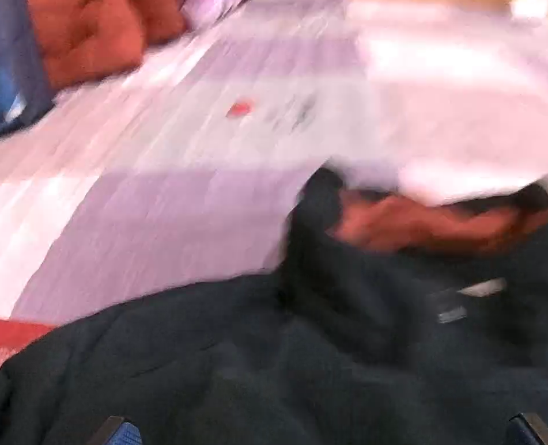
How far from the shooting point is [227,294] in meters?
0.19

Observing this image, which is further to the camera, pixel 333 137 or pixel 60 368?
pixel 333 137

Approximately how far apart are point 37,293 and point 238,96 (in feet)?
1.06

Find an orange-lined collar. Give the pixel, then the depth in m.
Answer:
(417, 229), 0.224 m

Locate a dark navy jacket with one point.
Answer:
(325, 419)

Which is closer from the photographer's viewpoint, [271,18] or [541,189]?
[541,189]

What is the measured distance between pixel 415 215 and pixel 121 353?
0.19 metres

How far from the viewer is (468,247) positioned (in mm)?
209

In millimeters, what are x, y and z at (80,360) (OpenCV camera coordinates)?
(-100, 65, 161)

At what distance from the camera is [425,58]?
53.5 centimetres

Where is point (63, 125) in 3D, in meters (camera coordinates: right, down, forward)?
(-0.308, -0.151, 0.471)

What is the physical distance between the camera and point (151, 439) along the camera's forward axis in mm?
131

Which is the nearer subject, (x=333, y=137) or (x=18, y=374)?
(x=18, y=374)

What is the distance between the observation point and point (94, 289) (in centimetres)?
25.1

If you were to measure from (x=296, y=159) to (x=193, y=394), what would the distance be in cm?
24.2

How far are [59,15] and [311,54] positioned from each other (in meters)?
0.45

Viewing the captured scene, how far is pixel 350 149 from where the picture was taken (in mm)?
351

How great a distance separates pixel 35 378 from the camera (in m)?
0.15

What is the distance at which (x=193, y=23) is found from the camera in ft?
2.28
